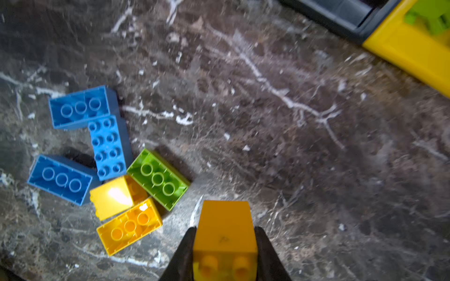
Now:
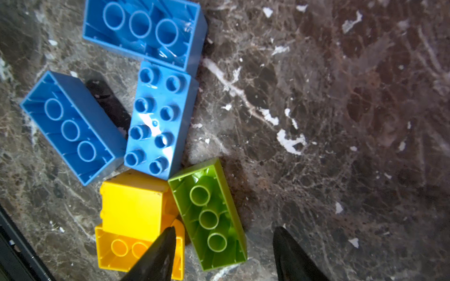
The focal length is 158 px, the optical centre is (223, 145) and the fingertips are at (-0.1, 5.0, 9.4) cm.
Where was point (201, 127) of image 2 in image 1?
[136, 139]
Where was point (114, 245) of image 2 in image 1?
[113, 234]
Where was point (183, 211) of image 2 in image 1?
[141, 183]
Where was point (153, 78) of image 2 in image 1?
[96, 126]
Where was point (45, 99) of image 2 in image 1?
[41, 172]
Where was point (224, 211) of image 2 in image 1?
[165, 170]
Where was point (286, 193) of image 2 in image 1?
[198, 145]
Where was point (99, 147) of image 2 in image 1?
[82, 179]
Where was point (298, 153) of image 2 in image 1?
[191, 122]
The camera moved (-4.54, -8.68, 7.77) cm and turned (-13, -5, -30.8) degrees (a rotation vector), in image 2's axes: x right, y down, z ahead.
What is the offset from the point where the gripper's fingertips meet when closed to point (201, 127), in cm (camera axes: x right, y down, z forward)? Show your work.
Match in image 1: (136, 139)
Lens distortion: small
With the camera's turn undone = (136, 139) rotated by (13, 5, 30.8) degrees = (173, 63)
Parallax in y = 63 - 127 = -64 px
Pixels from centre = 63 - 145 = -82 px
Depth = (focal length * move down - pixels from centre * move ahead) / parallax = (158 * (-8.68) - (-82) * 7.77) / (-64) = (-1371.44 - (-637.14)) / (-64) = -734.3 / (-64) = 11.5 cm
Right of the camera = (x - centre x) * depth / focal length = (201 - 223) * 11.5 / 158 = -1.6 cm
Down from the camera = (y - centre y) * depth / focal length = (127 - 145) * 11.5 / 158 = -1.3 cm
Offset = (right, down, depth) - fingertips = (-1.6, -1.3, 11.5) - (-0.1, 5.0, 9.4) = (-1.5, -6.3, 2.1) cm
Would closing now pinch that exact spot? no
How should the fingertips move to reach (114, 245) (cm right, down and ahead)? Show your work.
Match in image 1: (113, 234)
Lens distortion: small
With the camera's turn undone = (113, 234) rotated by (13, 5, 30.8) degrees = (119, 134)
Parallax in y = 134 - 245 = -111 px
Pixels from centre = 134 - 145 = -11 px
Depth = (focal length * move down - pixels from centre * move ahead) / parallax = (158 * (-8.68) - (-11) * 7.77) / (-111) = (-1371.44 - (-85.47)) / (-111) = -1285.97 / (-111) = 11.6 cm
Right of the camera: about -8.0 cm
Down from the camera: about 7.0 cm
Offset = (right, down, depth) - fingertips = (-8.0, 7.0, 11.6) - (-0.1, 5.0, 9.4) = (-7.9, 2.0, 2.2) cm
Would closing now pinch that exact spot? no
